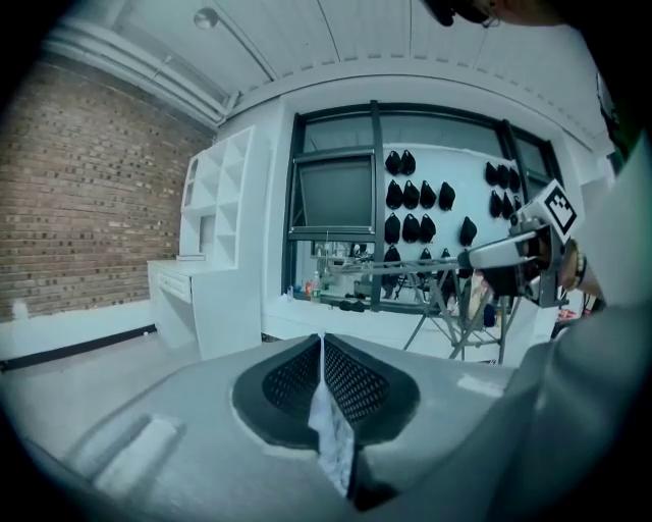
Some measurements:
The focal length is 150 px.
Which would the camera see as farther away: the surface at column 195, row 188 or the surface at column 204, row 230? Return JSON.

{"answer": "surface at column 204, row 230"}

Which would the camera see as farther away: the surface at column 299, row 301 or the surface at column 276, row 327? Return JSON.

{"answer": "surface at column 299, row 301"}

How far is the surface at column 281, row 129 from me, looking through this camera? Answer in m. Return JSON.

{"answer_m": 1.29}

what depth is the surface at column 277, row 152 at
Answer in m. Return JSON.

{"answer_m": 1.29}

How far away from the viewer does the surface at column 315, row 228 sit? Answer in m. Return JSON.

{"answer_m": 1.48}

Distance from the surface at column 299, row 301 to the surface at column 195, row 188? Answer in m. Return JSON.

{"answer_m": 1.58}

